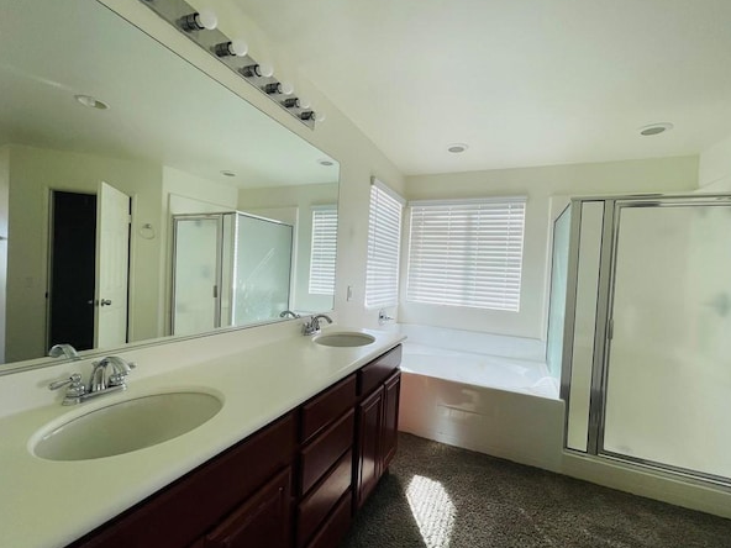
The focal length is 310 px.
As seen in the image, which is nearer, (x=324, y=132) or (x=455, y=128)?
(x=324, y=132)

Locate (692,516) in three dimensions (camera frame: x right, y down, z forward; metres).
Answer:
(1.88, 1.40, 1.78)

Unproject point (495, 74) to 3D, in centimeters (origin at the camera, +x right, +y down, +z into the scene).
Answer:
(72, -111, 176)

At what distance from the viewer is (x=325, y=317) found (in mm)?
2100

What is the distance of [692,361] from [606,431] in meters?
0.70

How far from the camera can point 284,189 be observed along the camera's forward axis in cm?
187

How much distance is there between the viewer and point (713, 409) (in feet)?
6.50

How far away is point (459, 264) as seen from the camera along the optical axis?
3.52 m

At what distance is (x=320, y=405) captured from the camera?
1145 mm

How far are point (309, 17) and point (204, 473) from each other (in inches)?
69.2

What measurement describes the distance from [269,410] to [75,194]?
0.89 m

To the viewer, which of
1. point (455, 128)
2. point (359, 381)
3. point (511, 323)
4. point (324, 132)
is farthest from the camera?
point (511, 323)

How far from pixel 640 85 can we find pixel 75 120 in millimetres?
2660

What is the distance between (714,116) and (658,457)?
228 cm

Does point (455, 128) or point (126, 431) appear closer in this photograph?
point (126, 431)

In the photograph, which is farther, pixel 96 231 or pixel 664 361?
pixel 664 361

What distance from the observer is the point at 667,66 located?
5.31ft

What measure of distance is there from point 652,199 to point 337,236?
6.90 feet

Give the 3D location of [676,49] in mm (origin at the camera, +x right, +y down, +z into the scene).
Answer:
(1480, -1067, 1502)

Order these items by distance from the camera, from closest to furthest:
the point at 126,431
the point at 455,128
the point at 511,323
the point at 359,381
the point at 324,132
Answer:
the point at 126,431 → the point at 359,381 → the point at 324,132 → the point at 455,128 → the point at 511,323

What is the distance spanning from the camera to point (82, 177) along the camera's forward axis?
100 centimetres

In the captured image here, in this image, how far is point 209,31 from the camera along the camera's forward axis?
126 centimetres

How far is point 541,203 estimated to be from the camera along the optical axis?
3.17m
